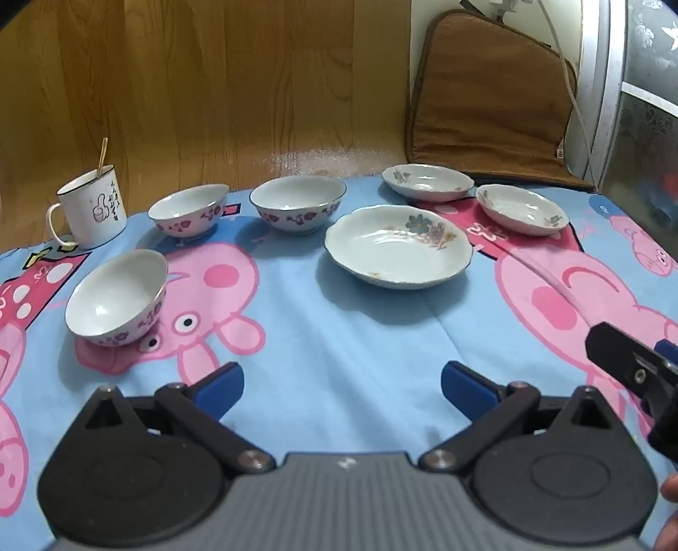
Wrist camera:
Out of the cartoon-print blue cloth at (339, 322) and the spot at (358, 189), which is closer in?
The cartoon-print blue cloth at (339, 322)
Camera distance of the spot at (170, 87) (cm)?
About 32.1 centimetres
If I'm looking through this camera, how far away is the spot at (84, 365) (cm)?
About 16.9 centimetres
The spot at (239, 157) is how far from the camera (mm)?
About 412 millimetres
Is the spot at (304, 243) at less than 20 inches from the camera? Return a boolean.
True
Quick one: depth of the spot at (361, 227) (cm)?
About 27.8 centimetres
